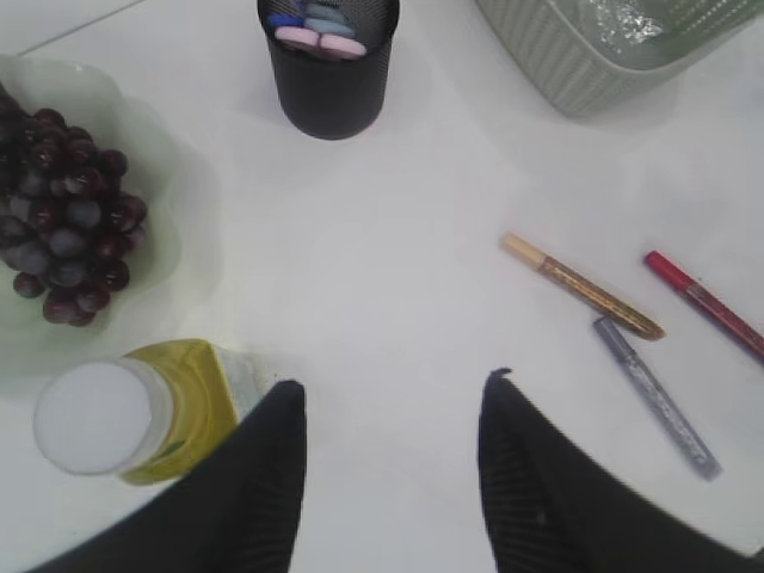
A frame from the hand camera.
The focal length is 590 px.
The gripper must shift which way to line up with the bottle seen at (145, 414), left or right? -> left
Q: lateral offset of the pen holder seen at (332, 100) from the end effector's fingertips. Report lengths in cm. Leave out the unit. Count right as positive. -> -3.6
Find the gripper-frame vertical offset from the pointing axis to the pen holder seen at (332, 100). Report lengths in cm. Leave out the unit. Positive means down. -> -3.7
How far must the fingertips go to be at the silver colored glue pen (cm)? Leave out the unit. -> 33.9
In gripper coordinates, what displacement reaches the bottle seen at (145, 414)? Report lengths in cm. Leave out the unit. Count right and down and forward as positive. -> (-8.1, 4.2, 6.2)
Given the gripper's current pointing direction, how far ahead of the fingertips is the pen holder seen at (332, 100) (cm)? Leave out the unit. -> 28.8
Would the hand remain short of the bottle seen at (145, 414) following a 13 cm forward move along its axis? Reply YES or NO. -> NO.
